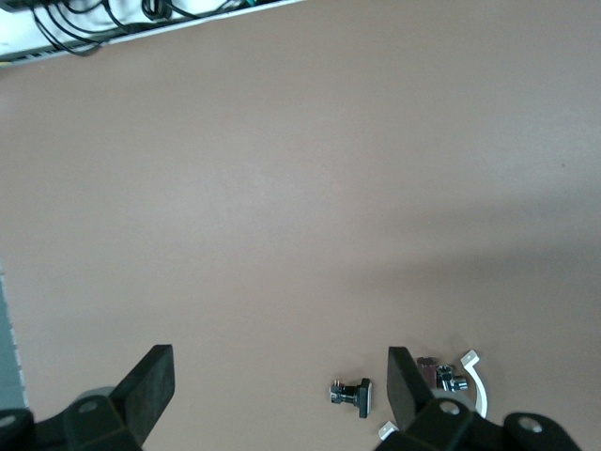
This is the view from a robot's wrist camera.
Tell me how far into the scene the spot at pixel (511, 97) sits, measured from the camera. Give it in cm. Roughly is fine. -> 53 centimeters
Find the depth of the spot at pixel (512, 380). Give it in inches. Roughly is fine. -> 22 inches
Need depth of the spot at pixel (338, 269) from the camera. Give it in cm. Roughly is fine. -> 58 centimeters
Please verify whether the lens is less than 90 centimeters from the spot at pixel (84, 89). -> Yes
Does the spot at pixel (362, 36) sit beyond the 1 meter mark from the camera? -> No
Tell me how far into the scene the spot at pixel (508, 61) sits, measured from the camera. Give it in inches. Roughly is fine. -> 21 inches
